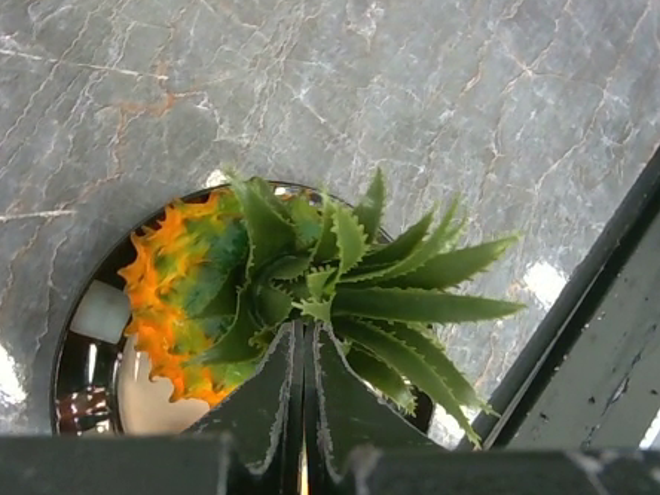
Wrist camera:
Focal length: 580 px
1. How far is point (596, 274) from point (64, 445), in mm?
My estimate is 498mm.
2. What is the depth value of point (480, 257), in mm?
Estimated at 171mm.
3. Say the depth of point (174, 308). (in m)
Roughly 0.189m.
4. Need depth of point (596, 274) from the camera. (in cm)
Roughly 47.5cm.
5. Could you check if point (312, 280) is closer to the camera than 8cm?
no
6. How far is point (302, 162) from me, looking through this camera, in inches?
Estimated at 14.1in.
